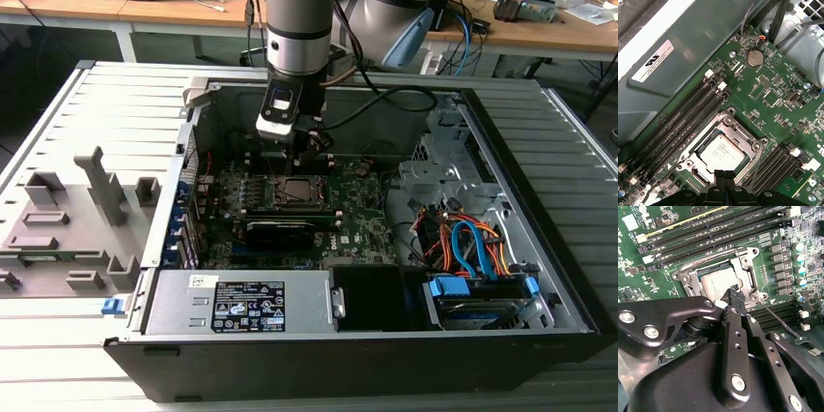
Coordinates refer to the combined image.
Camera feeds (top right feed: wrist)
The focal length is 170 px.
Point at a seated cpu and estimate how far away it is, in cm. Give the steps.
Location: (720, 152)
Edges: (708, 145), (734, 169)
Size in pixels = √((734 - 708)² + (169 - 145)²) = 35 px
Actual size ≈ 4.3 cm
Distance = focal length · actual size / size in pixels = 170 · 4.3 / 35 = 20.9 cm
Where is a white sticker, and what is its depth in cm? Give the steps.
Location: (658, 62)
Edges: (636, 80), (671, 43)
Size in pixels = √((671 - 636)² + (80 - 43)²) = 51 px
Actual size ≈ 3.0 cm
Distance = focal length · actual size / size in pixels = 170 · 3.0 / 51 = 10.0 cm
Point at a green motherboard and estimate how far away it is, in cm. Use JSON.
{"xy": [775, 111], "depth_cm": 21.1}
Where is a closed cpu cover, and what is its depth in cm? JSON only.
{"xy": [742, 131], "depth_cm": 20.4}
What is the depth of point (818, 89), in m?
0.200
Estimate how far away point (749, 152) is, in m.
0.203
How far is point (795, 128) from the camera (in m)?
0.211
